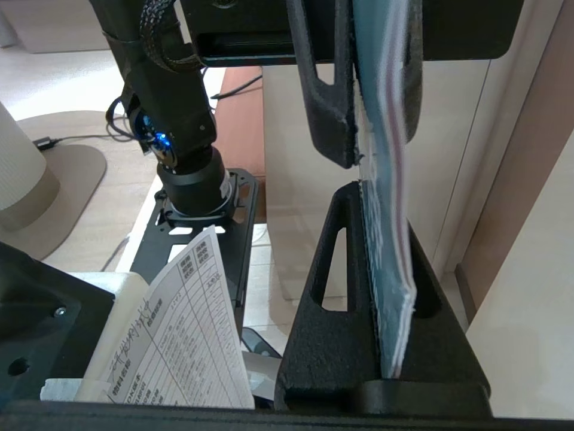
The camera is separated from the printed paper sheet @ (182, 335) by 10.8 in.
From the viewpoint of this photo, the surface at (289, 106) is 24.2 in away.
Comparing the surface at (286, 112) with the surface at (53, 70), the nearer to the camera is the surface at (286, 112).
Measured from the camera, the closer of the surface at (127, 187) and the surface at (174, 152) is the surface at (174, 152).
